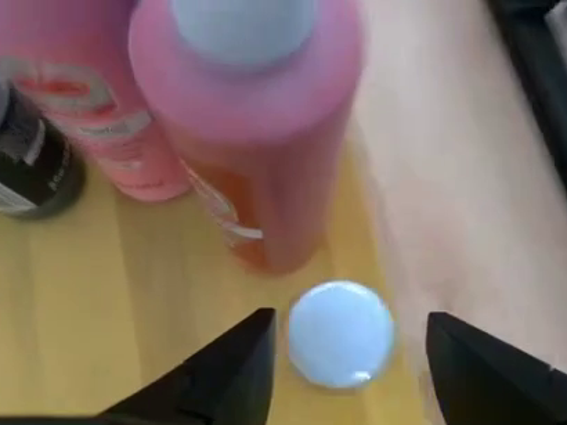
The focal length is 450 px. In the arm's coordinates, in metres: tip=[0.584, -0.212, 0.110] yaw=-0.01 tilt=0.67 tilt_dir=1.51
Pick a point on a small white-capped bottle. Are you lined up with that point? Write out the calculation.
Small white-capped bottle: pixel (340, 332)
Going straight down, the gripper lands at: (352, 331)
Gap right in the image ≈ -0.003 m
Gap up in the image ≈ 0.000 m
Image right, in the arm's axes = (cos(yaw), sin(yaw)) = (cos(-0.01), sin(-0.01)) = (1.000, -0.010)
Image up, in the arm's axes = (-sin(yaw), cos(yaw)) = (0.010, 1.000)
Move = gap right × image right + gap up × image up = -0.003 × (1.000, -0.010) + 0.000 × (0.010, 1.000) = (-0.003, 0.000) m
New position = tip + move = (0.584, -0.212) + (-0.003, 0.000) = (0.581, -0.212) m
Length of the move = √((-0.003)² + 0.000²) = 0.003 m
Lined up (within 0.02 m)? 0.003 < 0.02, so yes
